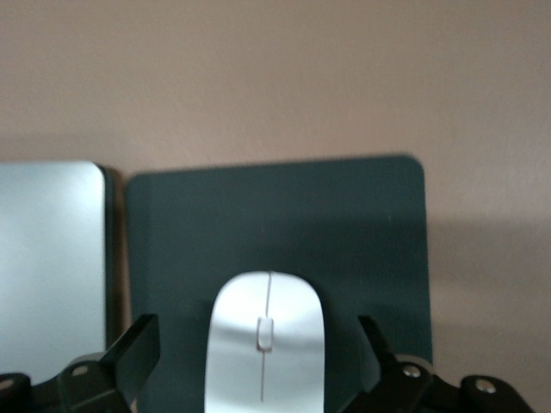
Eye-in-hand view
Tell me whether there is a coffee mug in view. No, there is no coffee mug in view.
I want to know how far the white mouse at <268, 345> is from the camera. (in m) ~0.155 metres
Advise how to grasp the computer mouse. Grip it gently by its sides.
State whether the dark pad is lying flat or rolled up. The dark pad is lying flat.
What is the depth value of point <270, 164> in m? ~0.178 metres
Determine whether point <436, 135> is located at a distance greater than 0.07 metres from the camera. yes
